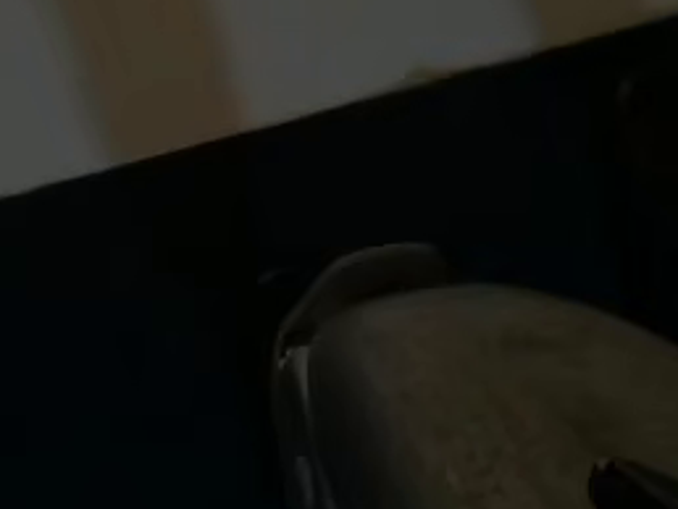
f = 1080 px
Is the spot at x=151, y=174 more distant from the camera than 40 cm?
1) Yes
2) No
1
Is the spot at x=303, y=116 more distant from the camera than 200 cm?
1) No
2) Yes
1
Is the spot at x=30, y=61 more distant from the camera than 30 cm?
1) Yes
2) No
1
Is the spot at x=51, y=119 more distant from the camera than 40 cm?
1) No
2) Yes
2
